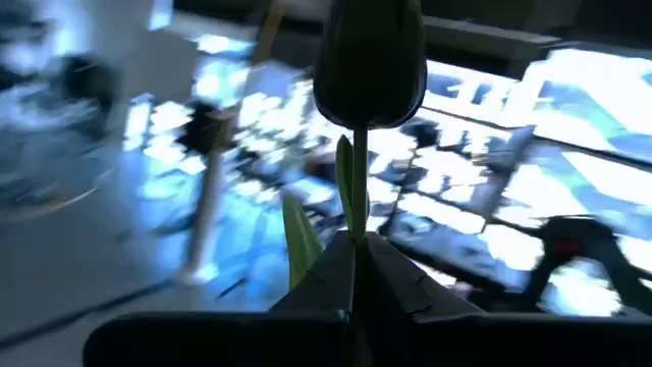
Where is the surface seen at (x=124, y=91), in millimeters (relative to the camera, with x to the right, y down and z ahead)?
(-2482, -1157, 3968)

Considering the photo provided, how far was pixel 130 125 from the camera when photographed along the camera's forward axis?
13.132ft

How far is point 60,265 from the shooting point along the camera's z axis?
6.639 feet

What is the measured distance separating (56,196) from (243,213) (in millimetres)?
1651

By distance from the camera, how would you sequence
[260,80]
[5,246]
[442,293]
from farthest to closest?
1. [260,80]
2. [5,246]
3. [442,293]

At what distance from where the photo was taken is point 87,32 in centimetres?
354.4

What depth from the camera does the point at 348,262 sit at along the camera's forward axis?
76 millimetres

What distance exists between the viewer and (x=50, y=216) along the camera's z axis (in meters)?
2.509

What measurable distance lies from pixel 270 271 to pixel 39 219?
1.754 m

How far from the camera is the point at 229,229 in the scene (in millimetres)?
3157

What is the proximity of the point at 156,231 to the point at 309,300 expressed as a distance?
120.89 inches

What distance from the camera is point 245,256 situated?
2.777 meters

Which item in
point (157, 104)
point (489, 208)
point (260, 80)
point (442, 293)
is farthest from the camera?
point (157, 104)

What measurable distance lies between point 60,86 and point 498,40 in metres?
4.322

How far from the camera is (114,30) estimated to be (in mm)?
3706

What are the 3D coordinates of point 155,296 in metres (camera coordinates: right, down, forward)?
(-1.064, 0.670, 2.002)

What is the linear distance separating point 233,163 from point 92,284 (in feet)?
3.659

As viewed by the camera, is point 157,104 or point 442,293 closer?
point 442,293

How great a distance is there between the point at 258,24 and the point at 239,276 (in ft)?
8.195

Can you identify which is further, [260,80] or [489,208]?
[260,80]

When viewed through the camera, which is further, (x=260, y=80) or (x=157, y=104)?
(x=157, y=104)

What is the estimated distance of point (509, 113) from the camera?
2.394 m

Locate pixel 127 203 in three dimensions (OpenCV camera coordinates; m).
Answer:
(-1.898, 0.158, 3.085)
